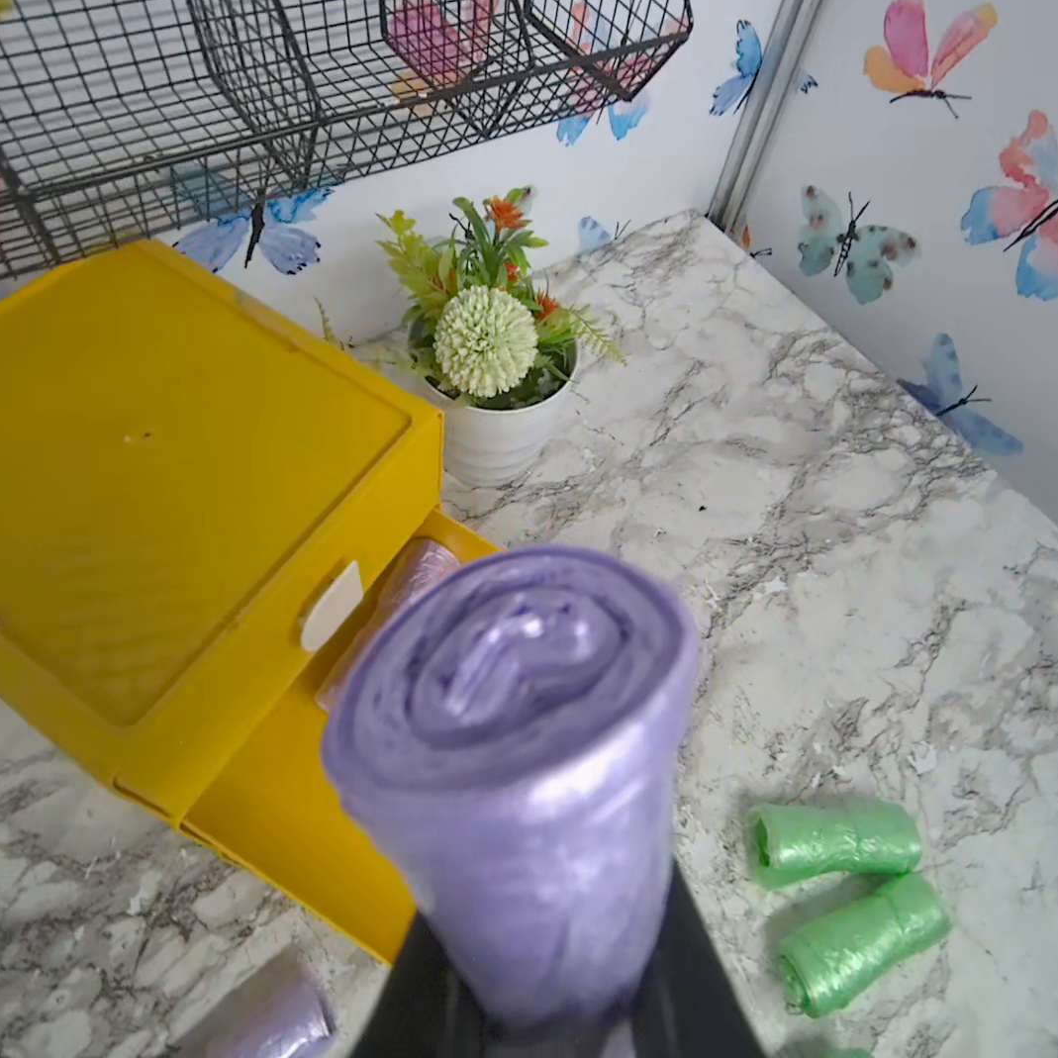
depth order the green roll at (894, 923) vs the yellow drawer at (109, 482) - farther: The green roll.
the green roll at (894, 923) overall length: 0.108 m.
